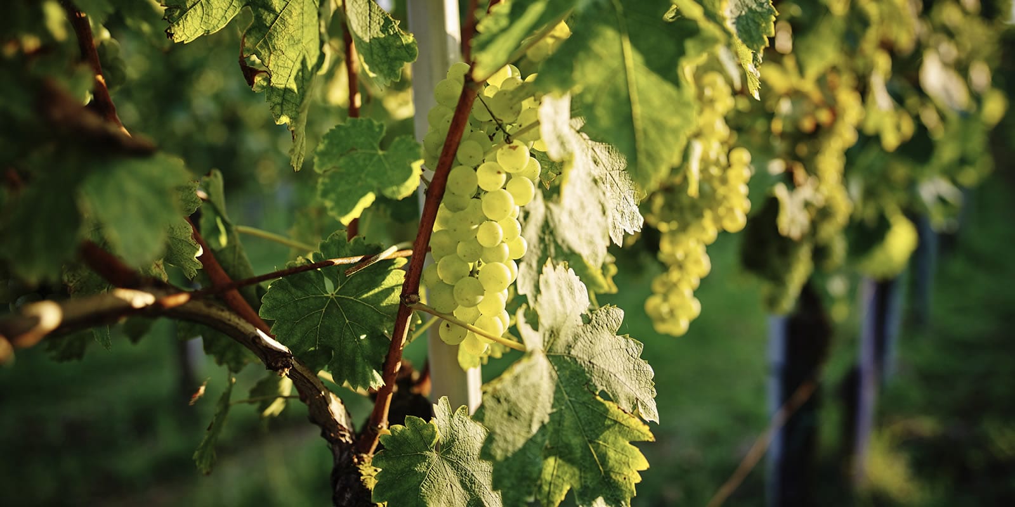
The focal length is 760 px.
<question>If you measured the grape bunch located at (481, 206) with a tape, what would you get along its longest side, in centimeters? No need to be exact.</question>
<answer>~15 centimeters.</answer>
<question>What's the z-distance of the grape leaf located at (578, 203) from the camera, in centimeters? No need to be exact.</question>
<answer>~33 centimeters.</answer>
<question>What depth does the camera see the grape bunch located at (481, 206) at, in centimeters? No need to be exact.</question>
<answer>~38 centimeters.</answer>
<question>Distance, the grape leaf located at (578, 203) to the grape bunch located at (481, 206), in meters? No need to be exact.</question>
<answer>~0.07 meters.</answer>
